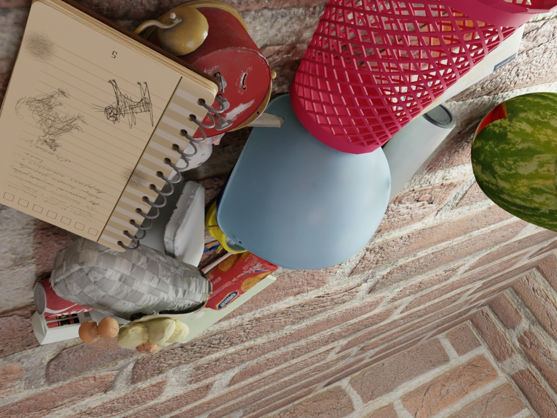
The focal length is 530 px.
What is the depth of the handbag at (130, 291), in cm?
62.1
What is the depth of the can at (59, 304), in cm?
74.1
